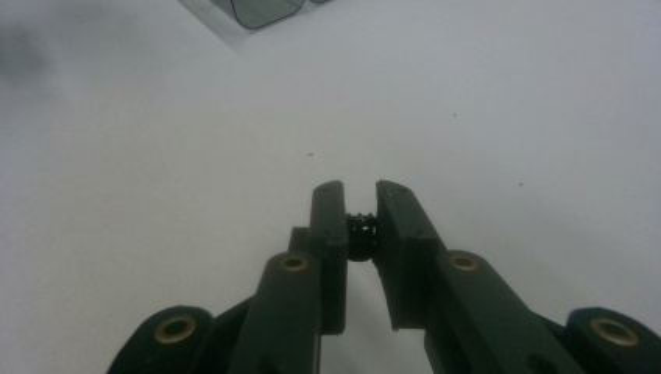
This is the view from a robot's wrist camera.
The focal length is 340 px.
pixel column 569, row 122 ↔ pixel column 524, row 77 distance (centimeters): 4.3
excess range of pixel column 470, row 127 relative to pixel column 256, row 248 (centimeters): 3.8
deeper of pixel column 298, row 173 and pixel column 278, row 88: pixel column 278, row 88
camera range to pixel column 597, row 222 (centimeters): 15.1
pixel column 256, row 248 / pixel column 470, row 127 distance (centimeters): 13.2
lens-to-pixel column 524, row 77 distance (centimeters): 21.2
depth at pixel column 569, row 122 (centimeters): 18.8
